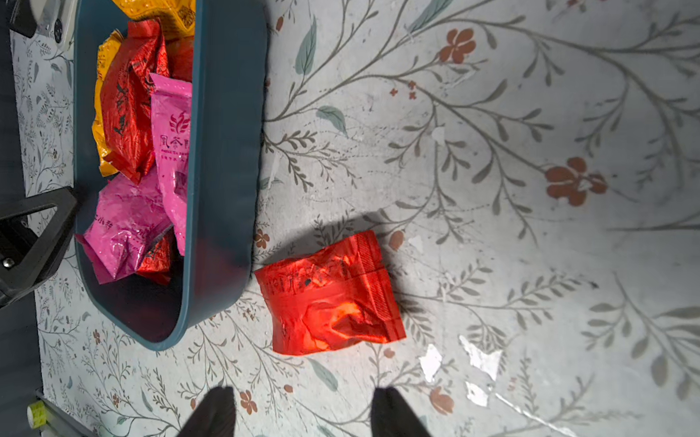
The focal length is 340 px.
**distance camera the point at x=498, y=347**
Around 17.3 cm.

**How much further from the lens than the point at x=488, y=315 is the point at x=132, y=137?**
Around 3.5 cm.

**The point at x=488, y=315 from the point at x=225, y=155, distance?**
Around 16.5 cm.

